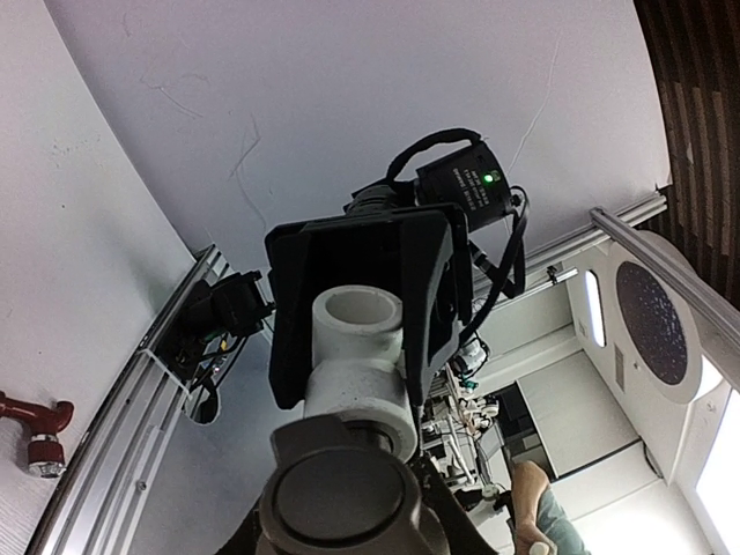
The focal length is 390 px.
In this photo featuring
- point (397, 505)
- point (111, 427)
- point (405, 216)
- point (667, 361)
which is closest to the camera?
point (397, 505)

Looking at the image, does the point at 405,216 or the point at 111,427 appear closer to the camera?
the point at 405,216

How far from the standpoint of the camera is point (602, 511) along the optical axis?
3.219 m

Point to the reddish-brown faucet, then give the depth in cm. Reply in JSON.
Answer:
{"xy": [34, 422], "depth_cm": 26.4}

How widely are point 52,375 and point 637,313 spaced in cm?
351.3

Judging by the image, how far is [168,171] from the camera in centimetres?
63.7

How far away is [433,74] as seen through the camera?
0.578 metres

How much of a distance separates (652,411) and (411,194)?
4.294 m

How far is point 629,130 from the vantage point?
600 millimetres

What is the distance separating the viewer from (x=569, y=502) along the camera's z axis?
3.533 metres

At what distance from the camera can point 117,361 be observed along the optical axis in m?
0.426

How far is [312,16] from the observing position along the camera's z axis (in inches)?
21.09

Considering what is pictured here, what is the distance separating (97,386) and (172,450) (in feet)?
0.422

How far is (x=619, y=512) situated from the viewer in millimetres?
3097

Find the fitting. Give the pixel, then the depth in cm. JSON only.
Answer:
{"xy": [359, 359], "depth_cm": 12.2}

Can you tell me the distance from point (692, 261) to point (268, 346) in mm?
2650

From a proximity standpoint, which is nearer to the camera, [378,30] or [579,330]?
[378,30]

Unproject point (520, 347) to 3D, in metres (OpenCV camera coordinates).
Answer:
(2.317, 1.112, 5.288)

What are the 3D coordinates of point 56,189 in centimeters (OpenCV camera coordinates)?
(-41.1, -11.0, 41.5)
